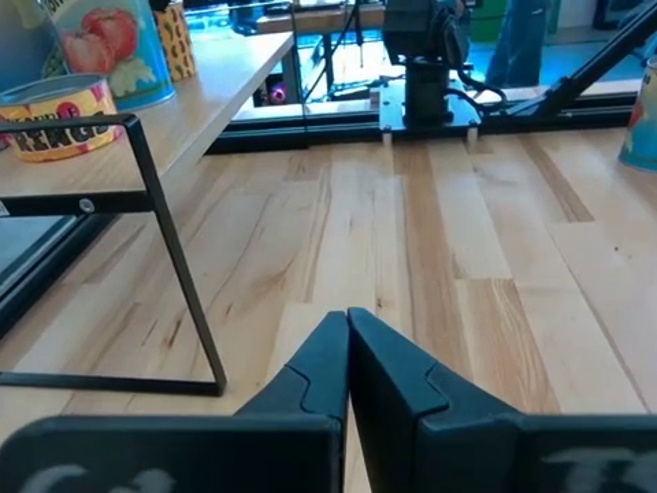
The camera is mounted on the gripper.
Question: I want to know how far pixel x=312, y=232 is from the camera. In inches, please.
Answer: Close to 16.9 inches.

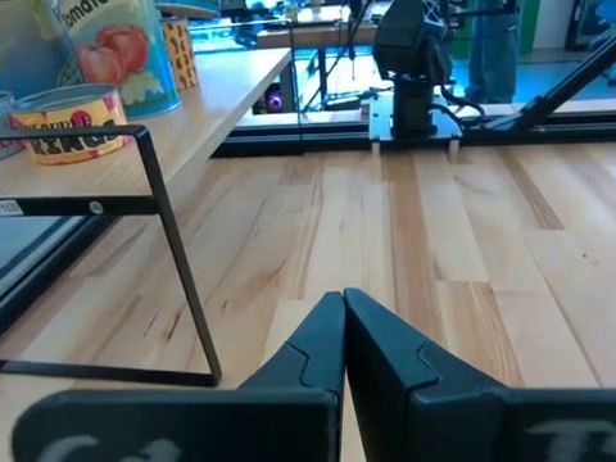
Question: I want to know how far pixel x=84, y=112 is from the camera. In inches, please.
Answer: Close to 9.5 inches.

